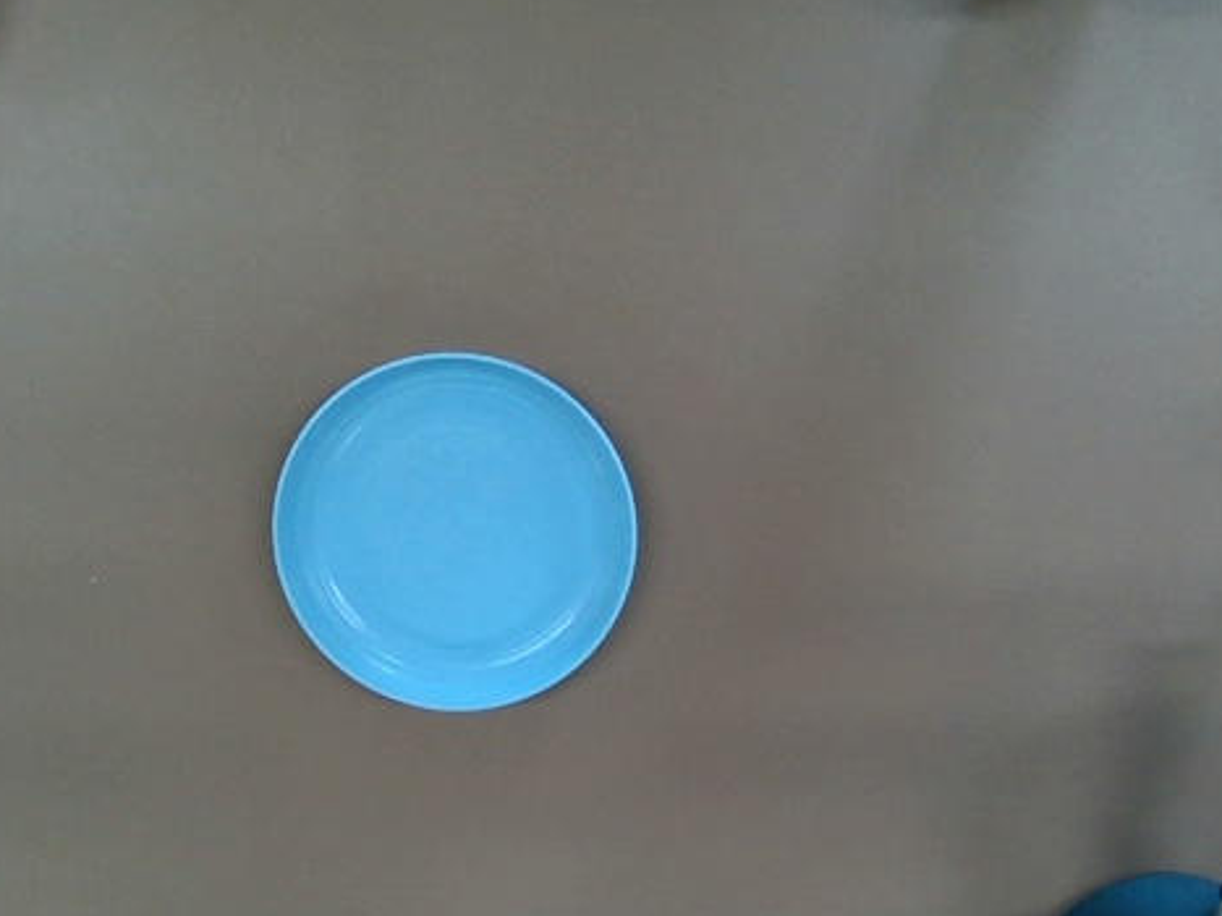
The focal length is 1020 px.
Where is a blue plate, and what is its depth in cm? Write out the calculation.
Pixel: (453, 522)
Edges: (273, 532), (637, 532)
Size in the image = 637 − 273 = 364 px
Real size ≈ 20.3 cm
Distance from the camera = focal length × real size ÷ size in the image = 1020 × 20.3 ÷ 364 = 56.9 cm
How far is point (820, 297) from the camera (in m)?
0.553
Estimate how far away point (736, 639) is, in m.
0.597
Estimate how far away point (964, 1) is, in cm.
52.0
